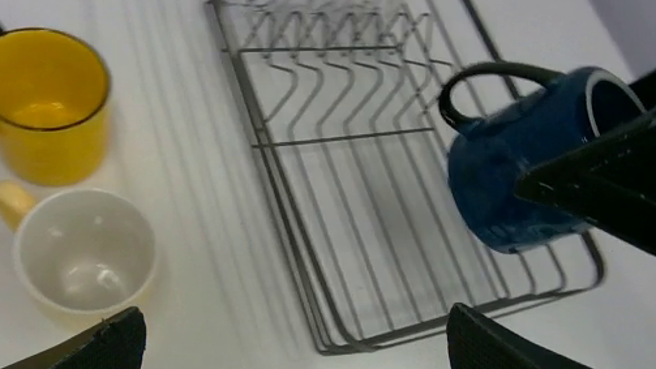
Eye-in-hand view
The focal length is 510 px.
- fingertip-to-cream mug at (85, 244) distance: 25.7 cm
